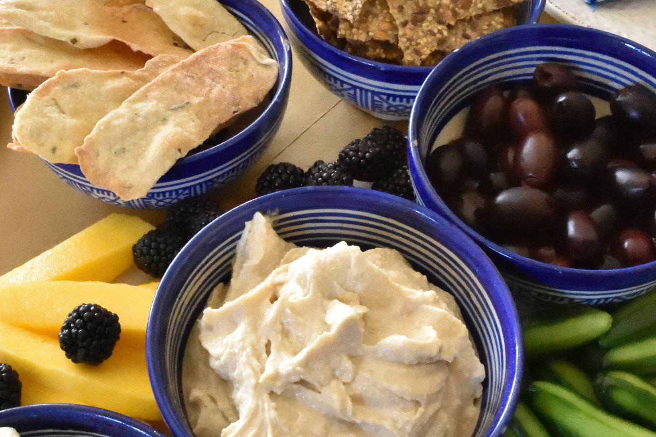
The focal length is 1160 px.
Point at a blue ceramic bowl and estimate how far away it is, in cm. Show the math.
Location: (327, 230)
Edge pixels: (153, 305), (520, 345)
Apparent span = √((520 − 153)² + (345 − 305)²) = 369 px
True span ≈ 15.3 cm
Distance from the camera = focal length × true span ÷ apparent span = 1160 × 15.3 ÷ 369 = 48.1 cm
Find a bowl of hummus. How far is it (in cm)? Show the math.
Location: (333, 355)
Edge pixels: (150, 322), (516, 387)
Apparent span = √((516 − 150)² + (387 − 322)²) = 372 px
True span ≈ 14.8 cm
Distance from the camera = focal length × true span ÷ apparent span = 1160 × 14.8 ÷ 372 = 46.2 cm
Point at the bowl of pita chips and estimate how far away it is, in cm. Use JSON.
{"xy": [123, 68], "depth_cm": 55.3}
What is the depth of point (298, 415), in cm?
45.1
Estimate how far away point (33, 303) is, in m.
0.51
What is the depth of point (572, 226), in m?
0.48
